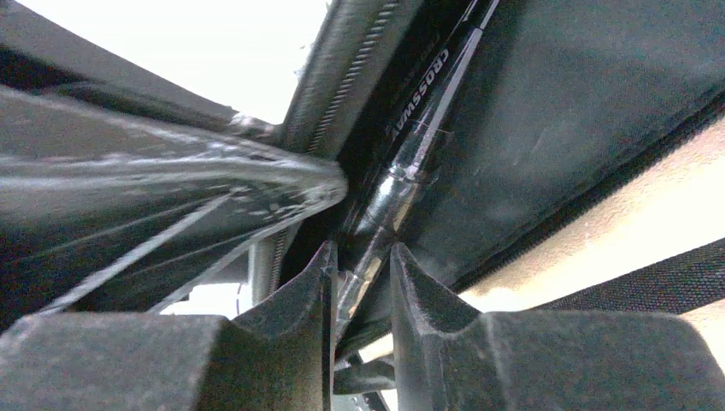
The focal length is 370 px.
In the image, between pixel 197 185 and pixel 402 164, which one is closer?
pixel 197 185

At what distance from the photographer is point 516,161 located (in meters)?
0.14

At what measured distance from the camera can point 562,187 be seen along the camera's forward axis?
128mm

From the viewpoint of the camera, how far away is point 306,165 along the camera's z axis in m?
0.10

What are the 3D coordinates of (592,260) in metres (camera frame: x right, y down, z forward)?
(0.074, 0.016, 0.122)

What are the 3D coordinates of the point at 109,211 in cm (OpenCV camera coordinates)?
(-5.4, 0.0, 7.6)

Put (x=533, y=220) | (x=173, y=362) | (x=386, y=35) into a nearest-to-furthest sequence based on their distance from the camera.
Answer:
(x=173, y=362), (x=386, y=35), (x=533, y=220)

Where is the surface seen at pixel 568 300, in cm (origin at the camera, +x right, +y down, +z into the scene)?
(6.9, 3.0, 12.7)

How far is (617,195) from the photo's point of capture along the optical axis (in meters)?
0.12

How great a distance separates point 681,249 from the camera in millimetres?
102

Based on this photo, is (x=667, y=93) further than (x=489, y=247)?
No

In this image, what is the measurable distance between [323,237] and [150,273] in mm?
69

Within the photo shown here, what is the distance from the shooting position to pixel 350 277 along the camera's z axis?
0.15 metres

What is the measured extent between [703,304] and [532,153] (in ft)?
0.21

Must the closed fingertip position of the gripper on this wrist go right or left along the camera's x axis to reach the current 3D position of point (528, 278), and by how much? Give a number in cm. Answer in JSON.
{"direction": "right", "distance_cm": 6.2}

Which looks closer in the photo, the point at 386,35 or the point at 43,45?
the point at 43,45

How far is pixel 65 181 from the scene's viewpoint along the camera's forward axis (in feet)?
0.20

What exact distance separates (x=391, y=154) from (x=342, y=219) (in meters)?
0.03

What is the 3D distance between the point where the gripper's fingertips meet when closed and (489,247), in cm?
5.2

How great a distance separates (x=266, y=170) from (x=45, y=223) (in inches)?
1.71

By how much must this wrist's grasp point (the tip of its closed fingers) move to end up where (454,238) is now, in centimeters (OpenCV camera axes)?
(4.0, -0.3, 1.8)

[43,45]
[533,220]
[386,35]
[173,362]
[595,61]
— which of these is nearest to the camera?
[173,362]

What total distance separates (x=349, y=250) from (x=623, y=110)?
0.10 meters

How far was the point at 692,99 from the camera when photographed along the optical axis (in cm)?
9.7

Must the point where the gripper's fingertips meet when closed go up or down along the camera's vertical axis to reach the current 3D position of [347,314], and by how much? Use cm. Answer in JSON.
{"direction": "down", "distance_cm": 2.9}

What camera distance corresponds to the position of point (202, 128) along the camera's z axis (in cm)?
8.3
